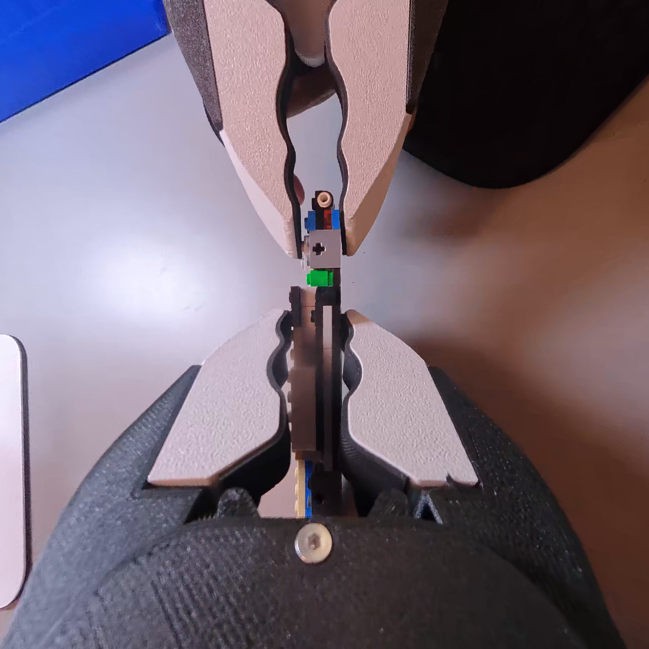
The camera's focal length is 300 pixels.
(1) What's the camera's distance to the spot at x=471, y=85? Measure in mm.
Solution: 190 millimeters
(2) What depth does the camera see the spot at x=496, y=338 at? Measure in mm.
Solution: 179 millimeters
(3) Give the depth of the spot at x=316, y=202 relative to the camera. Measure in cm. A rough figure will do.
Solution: 13 centimeters
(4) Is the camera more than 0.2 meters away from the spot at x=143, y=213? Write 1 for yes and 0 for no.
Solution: 1
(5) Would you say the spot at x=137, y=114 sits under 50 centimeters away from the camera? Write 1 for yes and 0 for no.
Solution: 1
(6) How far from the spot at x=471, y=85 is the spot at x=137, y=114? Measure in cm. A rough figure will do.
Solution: 28 centimeters
